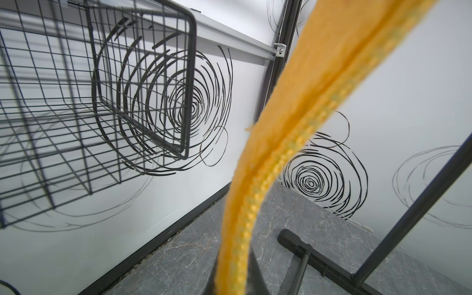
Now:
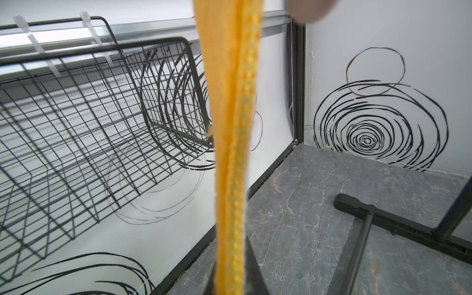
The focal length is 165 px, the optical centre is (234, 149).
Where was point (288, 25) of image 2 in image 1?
[271, 61]
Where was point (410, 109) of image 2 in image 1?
[346, 166]
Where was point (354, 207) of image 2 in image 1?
[295, 245]
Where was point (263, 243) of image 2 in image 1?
[201, 273]
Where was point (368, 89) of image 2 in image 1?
[320, 140]
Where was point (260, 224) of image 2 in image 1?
[203, 249]
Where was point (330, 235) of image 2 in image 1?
[270, 271]
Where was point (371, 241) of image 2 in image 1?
[305, 281]
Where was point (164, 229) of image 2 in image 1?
[76, 242]
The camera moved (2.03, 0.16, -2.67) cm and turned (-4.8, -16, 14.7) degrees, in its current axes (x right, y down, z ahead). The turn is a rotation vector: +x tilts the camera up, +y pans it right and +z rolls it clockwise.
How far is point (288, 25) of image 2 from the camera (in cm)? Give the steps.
Same point in image 1: (271, 61)
Lens distortion: small, but non-square pixels can throw off triangulation
Depth by eye ≈ 49.3 cm
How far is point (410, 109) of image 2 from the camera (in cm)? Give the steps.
Same point in image 1: (346, 166)
Lens distortion: small
With the camera's turn undone = (346, 166) rotated by (4.8, 16, -14.7) degrees = (431, 111)
Disparity in x = 431 − 410 = 21 px
Pixels from centre = 431 − 234 = 197 px
Depth = (focal length × move right − pixels from centre × move ahead) ÷ disparity = (165 × 2.03 − 197 × (-2.67)) ÷ 21 = (334.95 − (-525.99)) ÷ 21 = 860.94 ÷ 21 = 41.0 cm
